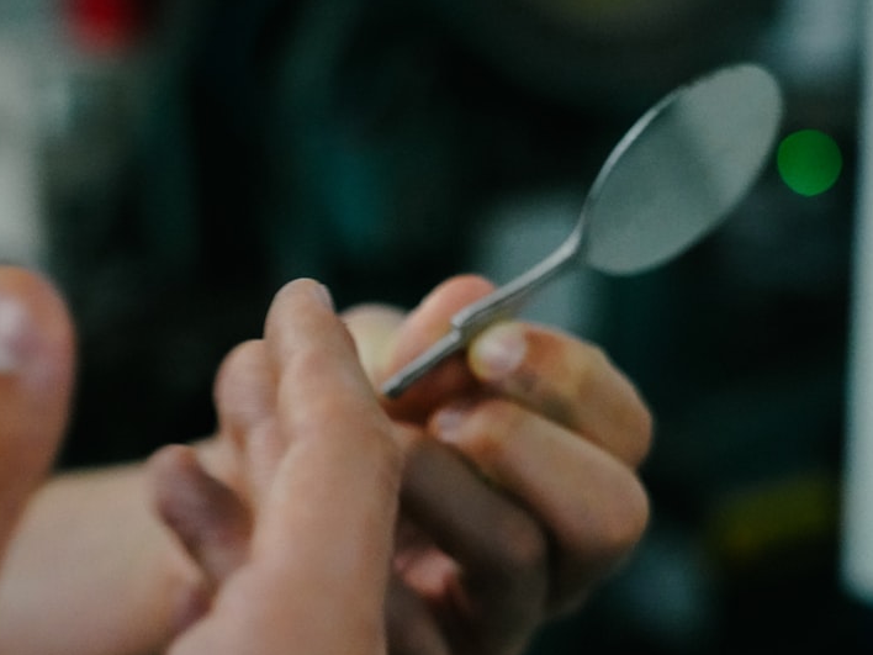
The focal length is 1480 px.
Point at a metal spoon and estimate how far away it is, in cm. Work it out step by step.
Pixel: (647, 194)
Endpoints: (385, 394), (777, 86)
Size in the image = √((777 - 385)² + (394 - 86)²) = 499 px
Physical size ≈ 8.5 cm
Distance = focal length × physical size / size in the image = 1480 × 8.5 / 499 = 25.2 cm
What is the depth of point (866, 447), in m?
0.309
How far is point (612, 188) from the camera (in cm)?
25.0
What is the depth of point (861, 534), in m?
0.314
